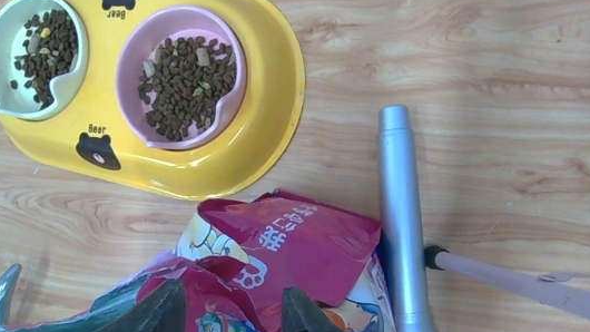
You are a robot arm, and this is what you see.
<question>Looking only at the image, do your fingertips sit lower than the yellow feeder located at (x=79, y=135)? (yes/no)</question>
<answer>Yes.</answer>
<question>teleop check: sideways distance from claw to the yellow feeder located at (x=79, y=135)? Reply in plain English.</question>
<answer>I'd say 0.165 meters left.</answer>
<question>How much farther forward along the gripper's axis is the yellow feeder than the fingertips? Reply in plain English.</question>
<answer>0.297 meters along the approach axis.</answer>
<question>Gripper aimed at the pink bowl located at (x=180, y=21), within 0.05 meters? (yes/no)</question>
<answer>no</answer>
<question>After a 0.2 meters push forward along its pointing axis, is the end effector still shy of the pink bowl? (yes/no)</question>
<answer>yes</answer>
